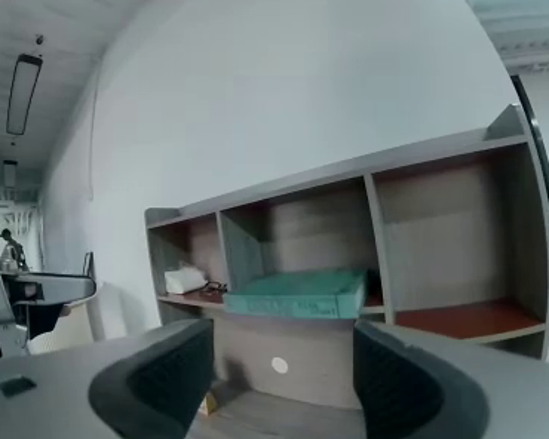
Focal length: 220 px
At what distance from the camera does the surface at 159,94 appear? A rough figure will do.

81 centimeters

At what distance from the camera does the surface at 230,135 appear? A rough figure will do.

61 centimeters

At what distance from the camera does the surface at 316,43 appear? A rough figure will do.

47 centimeters

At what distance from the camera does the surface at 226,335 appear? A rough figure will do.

64 centimeters

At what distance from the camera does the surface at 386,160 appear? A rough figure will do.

41 centimeters

